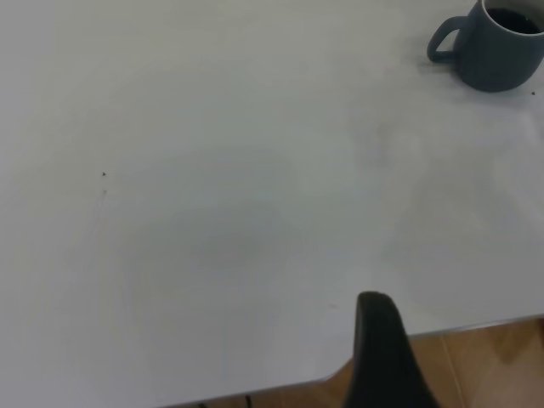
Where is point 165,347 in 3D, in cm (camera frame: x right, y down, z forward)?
(-9.9, 12.0, 45.9)

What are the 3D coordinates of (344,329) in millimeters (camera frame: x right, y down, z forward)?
(60, 107, 469)

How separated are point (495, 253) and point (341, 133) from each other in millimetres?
197

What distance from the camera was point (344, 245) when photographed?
50.5 cm

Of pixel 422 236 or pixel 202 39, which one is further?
pixel 202 39

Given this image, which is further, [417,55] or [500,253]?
[417,55]

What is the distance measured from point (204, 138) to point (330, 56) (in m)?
0.182

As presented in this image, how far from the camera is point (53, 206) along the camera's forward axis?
517 millimetres

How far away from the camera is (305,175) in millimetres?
539

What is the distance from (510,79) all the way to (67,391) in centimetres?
53.2

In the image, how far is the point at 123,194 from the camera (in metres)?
0.525

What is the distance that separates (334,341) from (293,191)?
0.155m

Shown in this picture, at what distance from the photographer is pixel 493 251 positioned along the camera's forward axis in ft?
1.660

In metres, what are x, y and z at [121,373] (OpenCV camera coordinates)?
(-0.134, 0.140, 0.448)

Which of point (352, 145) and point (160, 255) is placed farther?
point (352, 145)

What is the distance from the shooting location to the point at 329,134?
0.563 m

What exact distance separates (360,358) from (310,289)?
0.392 m

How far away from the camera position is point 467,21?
1.821 feet

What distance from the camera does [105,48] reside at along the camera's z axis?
60.9cm

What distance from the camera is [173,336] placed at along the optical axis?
1.519 ft

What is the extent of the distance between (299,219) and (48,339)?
25.2 cm
